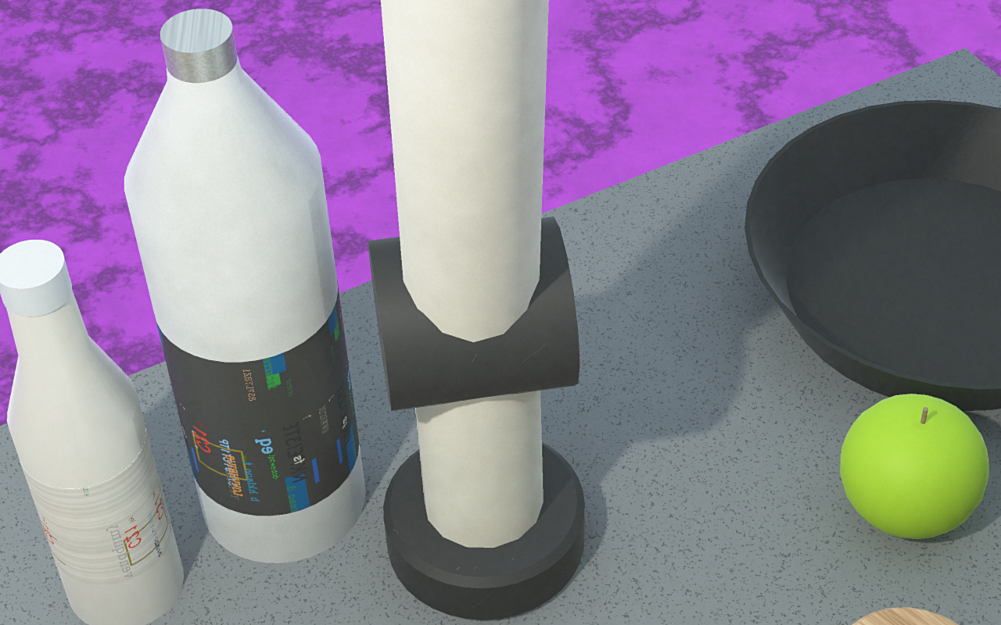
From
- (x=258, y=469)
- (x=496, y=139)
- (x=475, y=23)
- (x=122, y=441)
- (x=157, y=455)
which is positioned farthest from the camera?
(x=157, y=455)

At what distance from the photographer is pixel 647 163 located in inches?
100.62

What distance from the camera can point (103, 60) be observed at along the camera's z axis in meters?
2.761

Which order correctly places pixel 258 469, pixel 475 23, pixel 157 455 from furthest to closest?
pixel 157 455 > pixel 258 469 > pixel 475 23

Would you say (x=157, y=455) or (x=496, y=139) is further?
(x=157, y=455)

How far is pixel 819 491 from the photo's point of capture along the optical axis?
0.969 m

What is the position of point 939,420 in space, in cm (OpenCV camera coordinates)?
(22.0, 5.4, 91.1)

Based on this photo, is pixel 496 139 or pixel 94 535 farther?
pixel 94 535

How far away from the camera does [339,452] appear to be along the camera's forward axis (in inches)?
36.02

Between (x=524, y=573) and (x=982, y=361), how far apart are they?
307 mm

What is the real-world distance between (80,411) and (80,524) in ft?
0.234

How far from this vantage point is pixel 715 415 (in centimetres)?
100.8

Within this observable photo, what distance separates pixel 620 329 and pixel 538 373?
10.08 inches

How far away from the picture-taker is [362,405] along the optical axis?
40.22 inches

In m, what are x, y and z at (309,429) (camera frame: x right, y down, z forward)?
(-0.093, 0.057, 0.884)

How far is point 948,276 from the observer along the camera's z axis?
1.073m

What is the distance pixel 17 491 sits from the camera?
3.237ft

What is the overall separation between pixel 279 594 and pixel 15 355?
149.5 cm

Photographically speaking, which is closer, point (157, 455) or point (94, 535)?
point (94, 535)

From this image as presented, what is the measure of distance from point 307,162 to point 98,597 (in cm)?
25.7

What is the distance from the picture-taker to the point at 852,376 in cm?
101.2

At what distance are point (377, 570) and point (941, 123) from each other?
1.500 feet

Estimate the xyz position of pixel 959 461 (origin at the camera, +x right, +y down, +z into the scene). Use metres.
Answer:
(0.228, 0.074, 0.902)
